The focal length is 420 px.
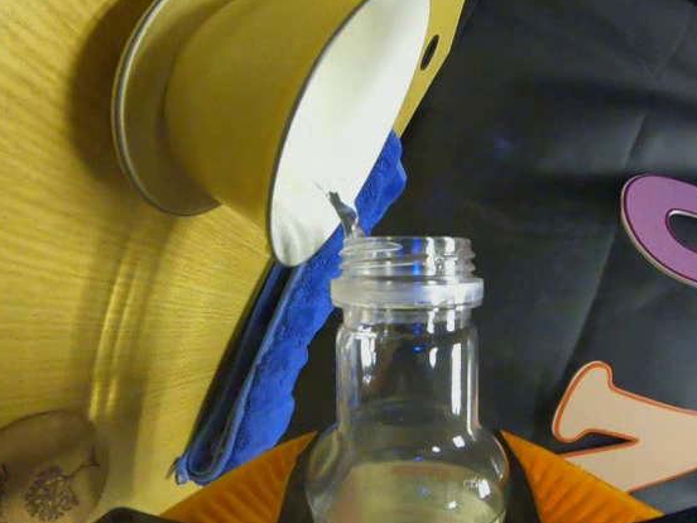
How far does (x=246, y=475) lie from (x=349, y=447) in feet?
0.116

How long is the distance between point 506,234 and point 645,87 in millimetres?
460

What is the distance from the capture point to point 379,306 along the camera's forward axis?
0.333ft

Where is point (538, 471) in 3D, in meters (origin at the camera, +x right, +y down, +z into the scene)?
(0.055, 0.074, 0.098)

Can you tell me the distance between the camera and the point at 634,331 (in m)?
0.475

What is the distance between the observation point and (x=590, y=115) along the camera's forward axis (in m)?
0.598

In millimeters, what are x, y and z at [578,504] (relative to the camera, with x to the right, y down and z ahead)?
(58, 75, 76)

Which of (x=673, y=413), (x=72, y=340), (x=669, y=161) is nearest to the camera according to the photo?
(x=72, y=340)

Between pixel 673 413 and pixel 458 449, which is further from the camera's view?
pixel 673 413

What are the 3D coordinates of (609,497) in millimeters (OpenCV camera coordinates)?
(68, 75, 75)

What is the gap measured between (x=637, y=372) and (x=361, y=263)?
22.50 inches

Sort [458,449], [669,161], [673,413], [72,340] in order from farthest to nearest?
[669,161] → [673,413] → [72,340] → [458,449]

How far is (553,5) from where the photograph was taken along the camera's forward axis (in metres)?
0.613

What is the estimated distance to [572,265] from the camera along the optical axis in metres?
0.529

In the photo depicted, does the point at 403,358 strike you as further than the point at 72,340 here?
No

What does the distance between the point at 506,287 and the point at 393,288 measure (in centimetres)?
49.8

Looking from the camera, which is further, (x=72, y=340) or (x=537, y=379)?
(x=537, y=379)

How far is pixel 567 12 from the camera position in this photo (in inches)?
23.74

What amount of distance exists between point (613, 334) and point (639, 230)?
18.9cm

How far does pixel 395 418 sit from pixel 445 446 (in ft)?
0.055

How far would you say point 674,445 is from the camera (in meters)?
0.405

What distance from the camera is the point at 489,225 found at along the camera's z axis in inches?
23.07

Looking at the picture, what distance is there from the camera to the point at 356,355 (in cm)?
10.7
